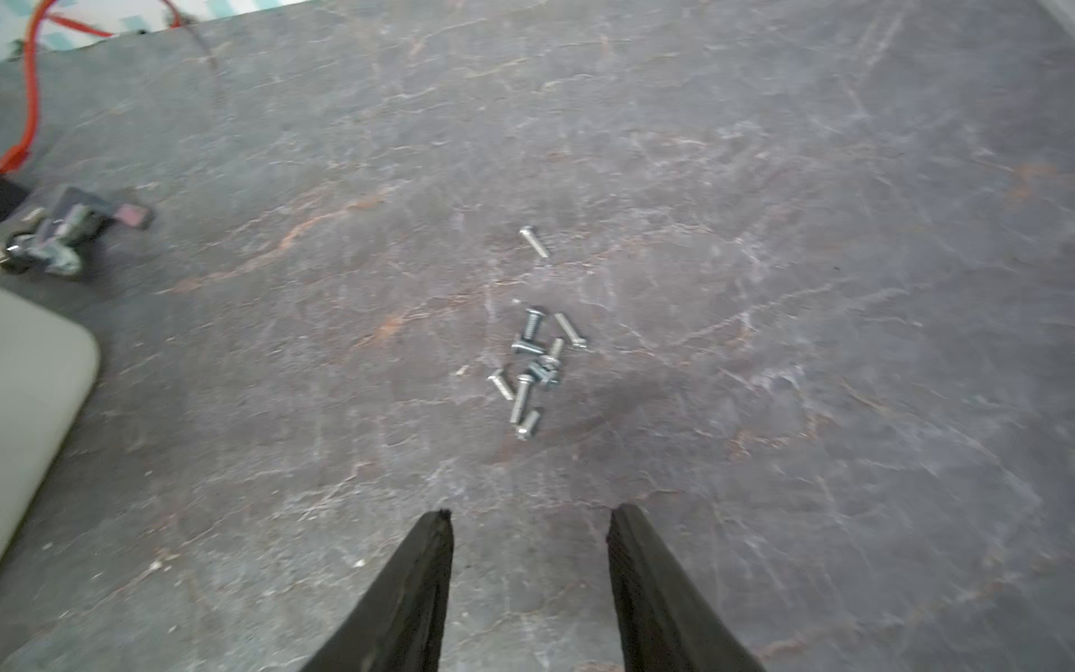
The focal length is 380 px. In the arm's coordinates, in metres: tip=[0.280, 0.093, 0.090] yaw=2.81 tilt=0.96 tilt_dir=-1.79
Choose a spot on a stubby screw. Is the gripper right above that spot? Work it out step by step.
Stubby screw: at (498, 374)
Where the gripper would land: (559, 539)
Error right in the image: about -0.030 m
Error up in the image: about 0.072 m
Image right, in the arm's axes = (cos(yaw), sin(yaw)) = (cos(2.81), sin(2.81)) = (-0.946, 0.326)
Image up, in the arm's axes = (-sin(yaw), cos(yaw)) = (-0.326, -0.946)
Move = error right * image right + error up * image up = -0.030 * (-0.946, 0.326) + 0.072 * (-0.326, -0.946) = (0.005, -0.078) m
Target = tip + move = (0.280, 0.093) + (0.005, -0.078) = (0.285, 0.015) m
Length of the move = sqrt(0.005^2 + (-0.078)^2) = 0.078 m
Lined up (within 0.02 m)? 0.078 >= 0.02, so no
